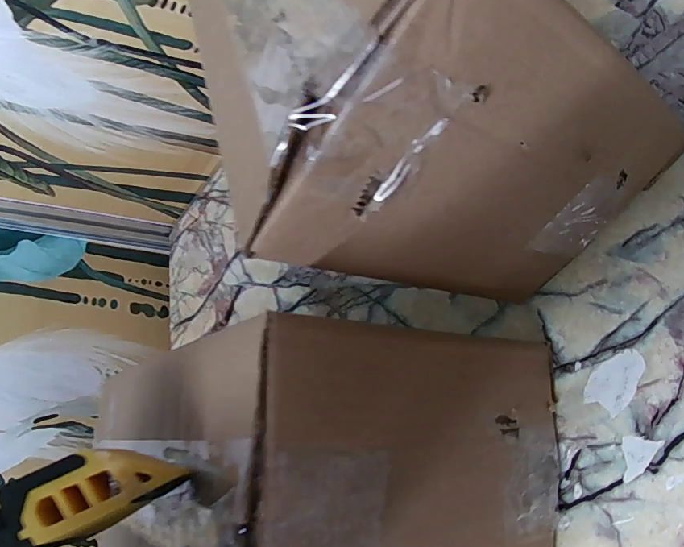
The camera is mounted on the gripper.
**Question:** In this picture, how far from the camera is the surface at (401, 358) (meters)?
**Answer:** Close to 0.189 m.

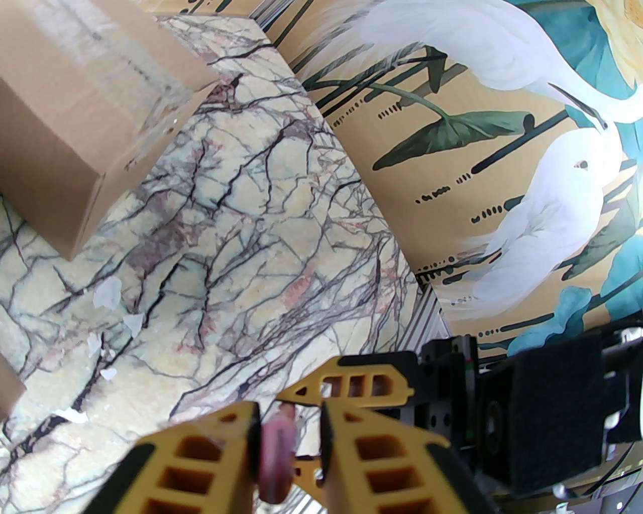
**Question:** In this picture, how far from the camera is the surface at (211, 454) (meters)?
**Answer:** Close to 0.071 m.

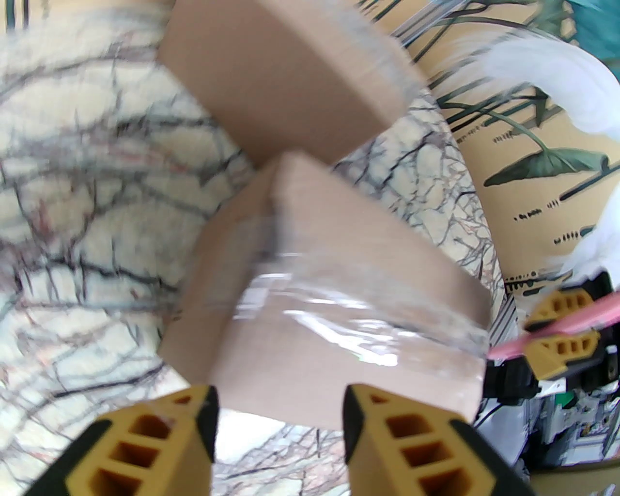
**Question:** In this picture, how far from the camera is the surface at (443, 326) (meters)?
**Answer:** Close to 0.191 m.

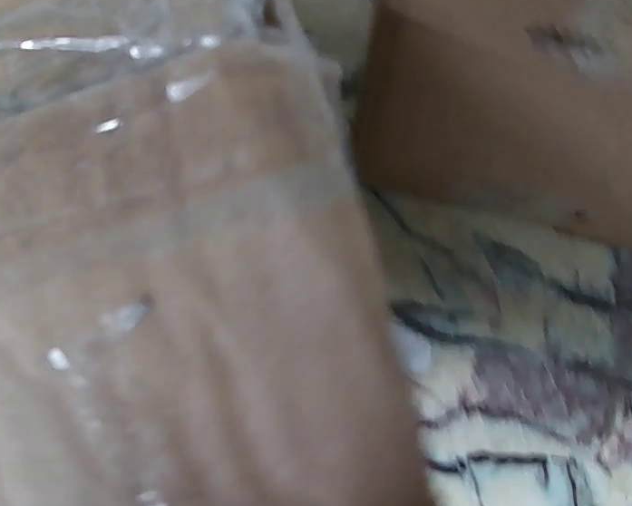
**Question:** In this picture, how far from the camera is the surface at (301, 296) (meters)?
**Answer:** Close to 0.067 m.

